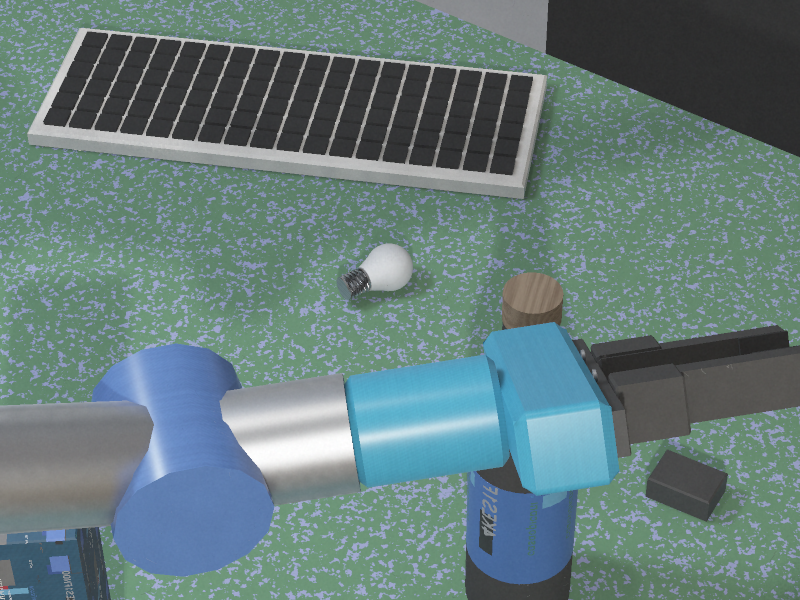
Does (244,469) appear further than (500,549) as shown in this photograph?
No

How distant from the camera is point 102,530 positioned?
3.919 ft

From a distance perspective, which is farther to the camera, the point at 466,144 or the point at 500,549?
the point at 466,144

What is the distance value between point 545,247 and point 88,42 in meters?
0.396

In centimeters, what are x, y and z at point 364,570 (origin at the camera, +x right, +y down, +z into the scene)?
(-2.1, 15.6, 117.1)

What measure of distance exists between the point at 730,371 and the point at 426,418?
120 mm

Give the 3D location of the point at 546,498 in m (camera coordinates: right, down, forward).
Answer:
(0.077, 0.105, 1.067)

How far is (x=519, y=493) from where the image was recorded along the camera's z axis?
3.482 feet

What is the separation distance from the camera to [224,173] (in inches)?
56.44

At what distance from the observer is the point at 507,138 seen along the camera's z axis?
143.5cm

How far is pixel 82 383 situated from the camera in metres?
1.283

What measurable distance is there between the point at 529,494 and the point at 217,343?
12.51 inches

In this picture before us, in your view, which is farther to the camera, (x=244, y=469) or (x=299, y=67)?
(x=299, y=67)

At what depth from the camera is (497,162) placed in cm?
141.4

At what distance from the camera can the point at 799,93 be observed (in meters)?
2.416

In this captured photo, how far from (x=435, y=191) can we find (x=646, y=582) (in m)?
0.367

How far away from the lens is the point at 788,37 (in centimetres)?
237.8
